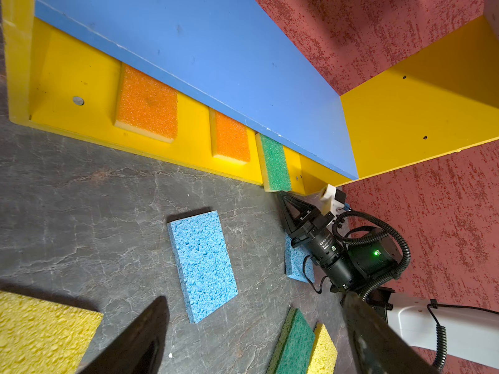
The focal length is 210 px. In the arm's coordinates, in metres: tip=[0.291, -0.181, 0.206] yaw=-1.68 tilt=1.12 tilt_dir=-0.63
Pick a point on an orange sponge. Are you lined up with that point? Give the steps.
Orange sponge: at (147, 99)
Spot straight below the gripper: (116, 298)
Gap right in the image ≈ -0.026 m, after correcting for the viewing angle (in raw pixels, the point is right of the landing spot)
Gap up in the image ≈ 0.211 m
Image right, in the arm's axes = (cos(yaw), sin(yaw)) = (cos(-1.68), sin(-1.68)) = (-0.109, -0.994)
Image up, in the arm's axes = (-sin(yaw), cos(yaw)) = (0.994, -0.109)
Move = gap right * image right + gap up * image up = -0.026 * (-0.109, -0.994) + 0.211 * (0.994, -0.109) = (0.213, 0.003) m
Goal = tip + move = (0.291, -0.181) + (0.213, 0.003) = (0.504, -0.178) m
Length of the move = sqrt(0.213^2 + 0.003^2) = 0.213 m
Lined up (within 0.02 m)? 0.213 >= 0.02, so no
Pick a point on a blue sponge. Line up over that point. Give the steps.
Blue sponge: at (207, 282)
Spot straight below the gripper: (116, 298)
Gap right in the image ≈ 0.101 m
Gap up in the image ≈ 0.015 m
Image right, in the arm's axes = (cos(yaw), sin(yaw)) = (cos(-1.68), sin(-1.68)) = (-0.109, -0.994)
Image up, in the arm's axes = (-sin(yaw), cos(yaw)) = (0.994, -0.109)
Move = gap right * image right + gap up * image up = 0.101 * (-0.109, -0.994) + 0.015 * (0.994, -0.109) = (0.004, -0.102) m
Goal = tip + move = (0.291, -0.181) + (0.004, -0.102) = (0.295, -0.283) m
Length of the move = sqrt(0.004^2 + (-0.102)^2) = 0.102 m
Lined up to begin with (within 0.02 m)? 0.102 >= 0.02, so no
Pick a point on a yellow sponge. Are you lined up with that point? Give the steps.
Yellow sponge: at (26, 334)
Spot straight below the gripper: (116, 298)
Gap right in the image ≈ -0.060 m
Gap up in the image ≈ -0.021 m
Image right, in the arm's axes = (cos(yaw), sin(yaw)) = (cos(-1.68), sin(-1.68)) = (-0.109, -0.994)
Image up, in the arm's axes = (-sin(yaw), cos(yaw)) = (0.994, -0.109)
Move = gap right * image right + gap up * image up = -0.060 * (-0.109, -0.994) + (-0.021) * (0.994, -0.109) = (-0.014, 0.062) m
Goal = tip + move = (0.291, -0.181) + (-0.014, 0.062) = (0.277, -0.119) m
Length of the move = sqrt((-0.014)^2 + 0.062^2) = 0.064 m
Lined up (within 0.02 m)? 0.064 >= 0.02, so no
